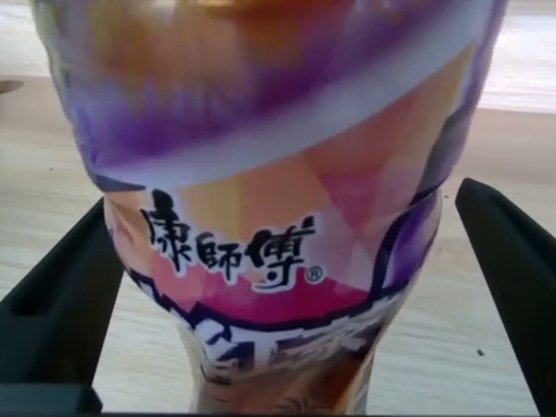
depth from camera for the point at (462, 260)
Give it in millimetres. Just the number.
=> 271
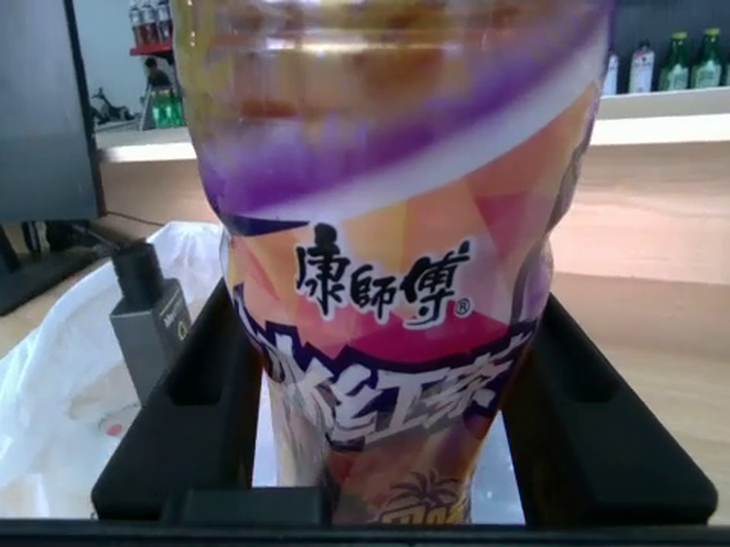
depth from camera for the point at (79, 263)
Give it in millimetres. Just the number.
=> 732
